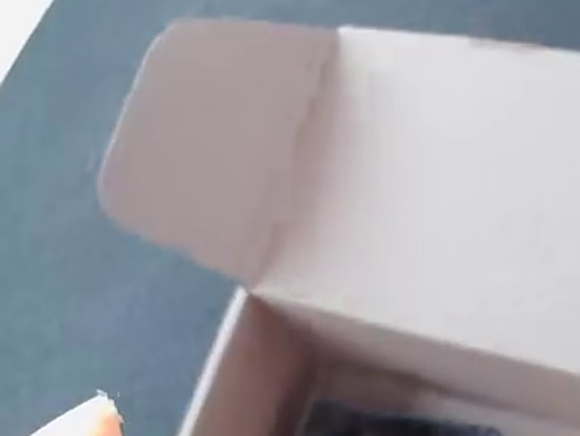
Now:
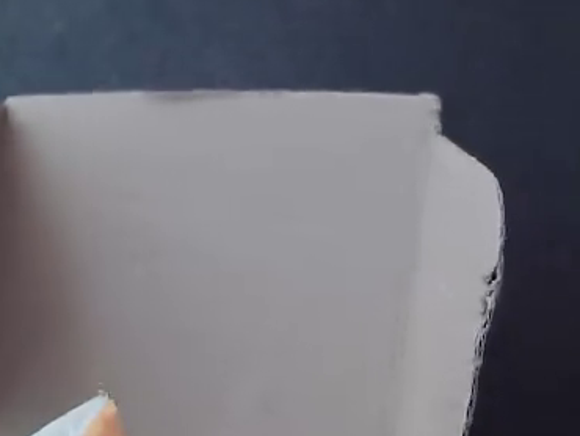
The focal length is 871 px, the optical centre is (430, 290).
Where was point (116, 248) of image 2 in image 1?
[426, 146]
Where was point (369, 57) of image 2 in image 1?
hidden
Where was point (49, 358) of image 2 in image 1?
[355, 221]
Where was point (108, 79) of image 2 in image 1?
hidden
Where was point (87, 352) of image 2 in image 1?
[393, 217]
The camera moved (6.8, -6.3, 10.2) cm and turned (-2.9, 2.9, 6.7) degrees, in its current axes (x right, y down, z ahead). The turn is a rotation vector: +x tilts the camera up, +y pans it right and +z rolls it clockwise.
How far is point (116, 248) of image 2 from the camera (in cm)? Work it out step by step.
Same point in image 1: (426, 146)
Lens distortion: too large to triangulate
Depth by eye ≈ 24.7 cm
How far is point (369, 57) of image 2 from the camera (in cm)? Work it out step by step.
Same point in image 1: hidden, so can't triangulate
Depth by eye ≈ 38.4 cm
